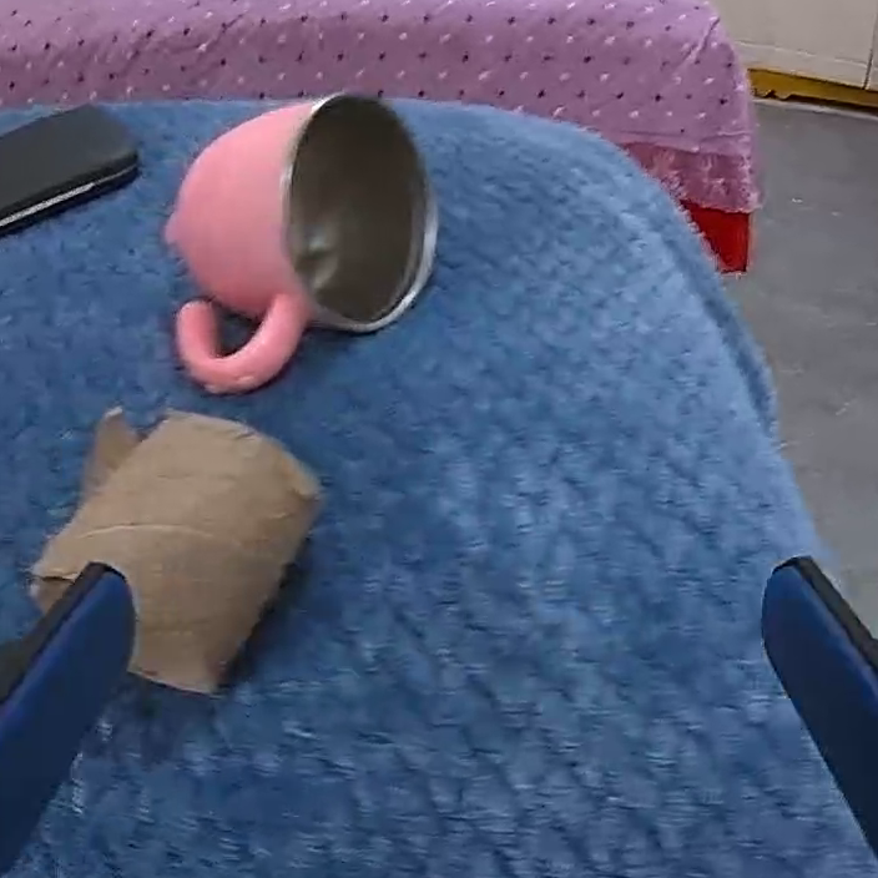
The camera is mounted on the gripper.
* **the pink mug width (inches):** 3.6
